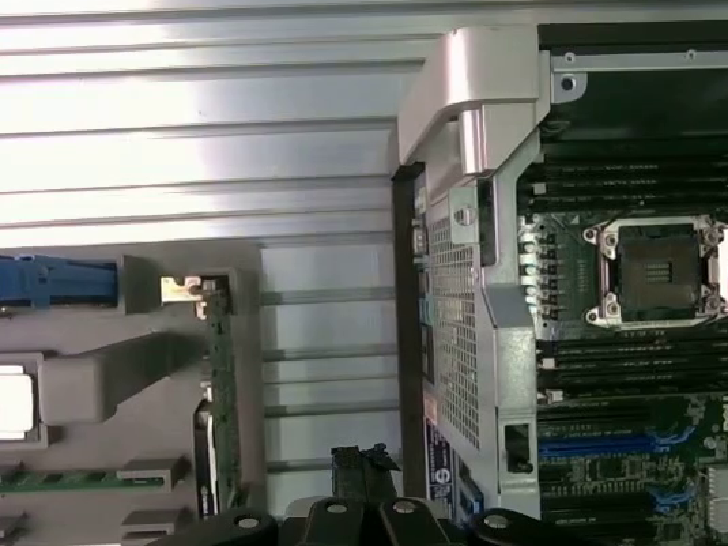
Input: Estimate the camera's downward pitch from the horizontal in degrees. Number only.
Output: 86
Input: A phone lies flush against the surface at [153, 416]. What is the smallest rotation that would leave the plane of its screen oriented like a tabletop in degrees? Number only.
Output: 3
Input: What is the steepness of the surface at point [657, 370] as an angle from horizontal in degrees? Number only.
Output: 1
